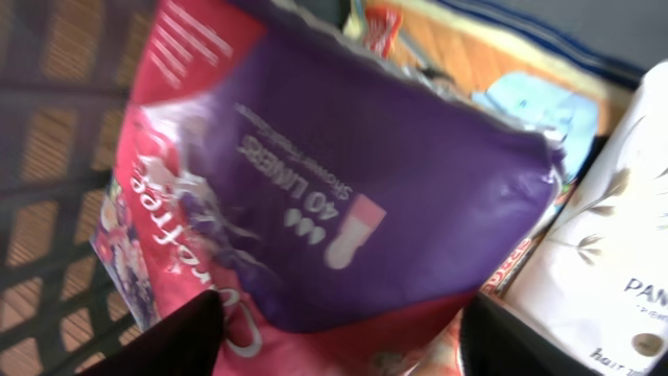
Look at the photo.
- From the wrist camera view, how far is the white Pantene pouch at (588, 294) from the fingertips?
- 0.10m
